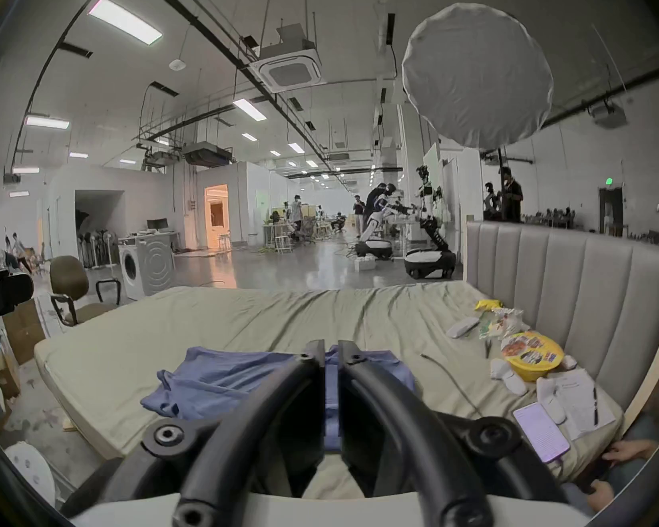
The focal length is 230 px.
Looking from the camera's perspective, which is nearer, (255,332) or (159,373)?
(159,373)

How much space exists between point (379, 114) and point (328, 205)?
3.62m

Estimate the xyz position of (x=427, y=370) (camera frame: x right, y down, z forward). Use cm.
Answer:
(25.9, 29.1, 52.9)

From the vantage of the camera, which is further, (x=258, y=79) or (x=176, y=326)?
(x=258, y=79)

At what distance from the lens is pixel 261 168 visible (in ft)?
23.91

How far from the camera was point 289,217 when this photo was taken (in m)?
6.87

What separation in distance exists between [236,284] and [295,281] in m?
0.95

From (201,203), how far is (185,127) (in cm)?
287.4

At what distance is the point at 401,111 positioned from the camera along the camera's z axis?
522.5cm

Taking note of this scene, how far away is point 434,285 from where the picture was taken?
1185mm

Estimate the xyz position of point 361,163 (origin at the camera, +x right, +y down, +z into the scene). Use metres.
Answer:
(1.128, -3.562, 7.502)

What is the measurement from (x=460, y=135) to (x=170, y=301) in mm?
1943

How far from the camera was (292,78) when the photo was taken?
9.271ft

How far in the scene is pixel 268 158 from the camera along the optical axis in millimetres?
7480

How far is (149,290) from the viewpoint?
2.26 meters

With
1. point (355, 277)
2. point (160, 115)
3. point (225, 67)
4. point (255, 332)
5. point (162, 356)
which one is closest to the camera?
point (162, 356)

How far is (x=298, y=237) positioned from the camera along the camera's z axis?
6776mm

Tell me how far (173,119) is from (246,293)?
8.43 m

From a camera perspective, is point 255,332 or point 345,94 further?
point 345,94

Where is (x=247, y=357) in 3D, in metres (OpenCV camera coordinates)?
(-0.246, 0.288, 0.625)

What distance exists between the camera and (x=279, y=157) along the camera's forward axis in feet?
24.55

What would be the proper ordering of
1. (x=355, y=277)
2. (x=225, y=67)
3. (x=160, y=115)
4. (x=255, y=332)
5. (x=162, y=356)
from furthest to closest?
(x=160, y=115)
(x=225, y=67)
(x=355, y=277)
(x=255, y=332)
(x=162, y=356)

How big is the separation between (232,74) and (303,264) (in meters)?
5.43
